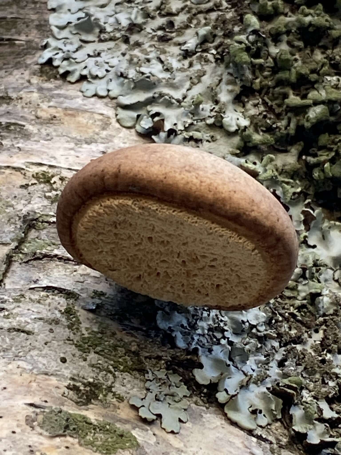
Prompt: More than 6 centimetres wide: is that true of the gray-green lichen seen at x=163, y=400?
Response: no

Prompt: Okay, and how long is the porous underside?
Response: 7 centimetres

Prompt: Estimate the distance from the camera to the gray-green lichen seen at x=163, y=400.
Response: 30 centimetres

Prompt: How much length does the tan mushroom cap have?
Response: 8 centimetres

Prompt: Depth to the porous underside, please.
Response: 30 centimetres

